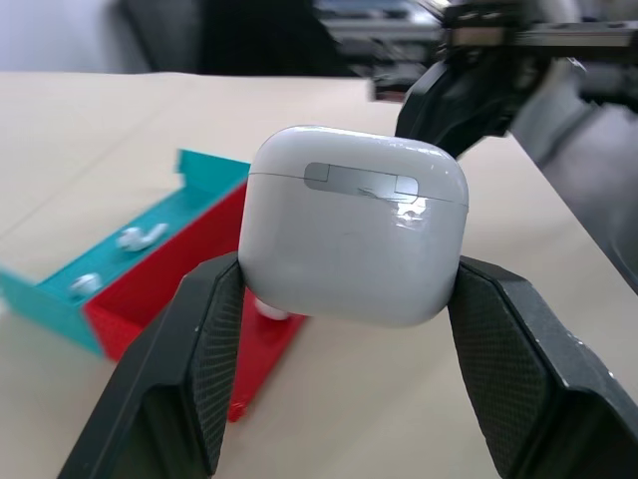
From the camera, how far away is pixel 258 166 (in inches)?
3.68

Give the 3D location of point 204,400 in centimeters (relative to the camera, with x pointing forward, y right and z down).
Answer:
(6.5, -1.9, 2.7)

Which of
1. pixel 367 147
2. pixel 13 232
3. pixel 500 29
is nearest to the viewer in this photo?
pixel 367 147

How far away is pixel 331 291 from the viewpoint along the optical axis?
92 millimetres

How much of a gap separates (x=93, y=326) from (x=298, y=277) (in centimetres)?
16.6

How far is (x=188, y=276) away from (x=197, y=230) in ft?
0.563

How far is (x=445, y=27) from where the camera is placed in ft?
0.579

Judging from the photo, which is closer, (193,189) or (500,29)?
(500,29)

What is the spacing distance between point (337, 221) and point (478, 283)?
1.33 inches

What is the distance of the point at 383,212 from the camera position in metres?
0.089

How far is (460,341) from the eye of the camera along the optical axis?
92 millimetres

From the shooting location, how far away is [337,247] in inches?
3.54

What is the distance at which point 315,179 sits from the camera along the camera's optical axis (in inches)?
3.54

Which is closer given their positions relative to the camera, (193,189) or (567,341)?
(567,341)

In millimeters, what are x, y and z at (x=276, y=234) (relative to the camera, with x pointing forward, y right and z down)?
(92, -10, -2)

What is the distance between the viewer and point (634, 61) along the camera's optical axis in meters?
0.143

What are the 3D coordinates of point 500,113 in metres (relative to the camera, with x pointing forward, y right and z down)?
(0.179, 0.084, -0.059)

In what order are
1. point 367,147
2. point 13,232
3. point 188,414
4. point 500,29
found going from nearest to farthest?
point 188,414 < point 367,147 < point 500,29 < point 13,232

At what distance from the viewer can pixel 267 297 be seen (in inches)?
3.78

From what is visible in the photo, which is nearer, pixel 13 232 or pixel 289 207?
pixel 289 207

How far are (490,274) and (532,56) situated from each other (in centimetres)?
12.8

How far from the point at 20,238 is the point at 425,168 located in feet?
1.203

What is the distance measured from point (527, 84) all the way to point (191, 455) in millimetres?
188
